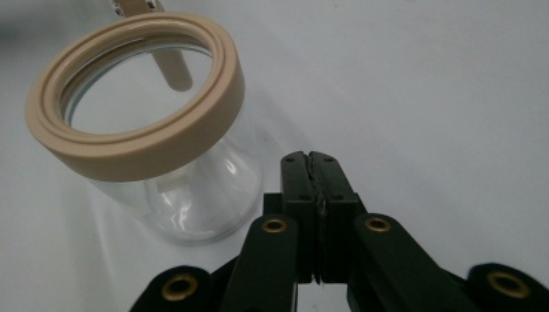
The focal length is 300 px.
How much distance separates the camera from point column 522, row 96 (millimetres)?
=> 205 millimetres
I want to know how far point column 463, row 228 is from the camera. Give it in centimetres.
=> 16.0 centimetres
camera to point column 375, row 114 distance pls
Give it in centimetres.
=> 20.8 centimetres
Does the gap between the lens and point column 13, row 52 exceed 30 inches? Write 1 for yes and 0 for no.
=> 0
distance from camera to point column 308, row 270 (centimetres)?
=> 7.6 centimetres
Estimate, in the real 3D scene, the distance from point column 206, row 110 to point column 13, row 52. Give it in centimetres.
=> 30.0 centimetres
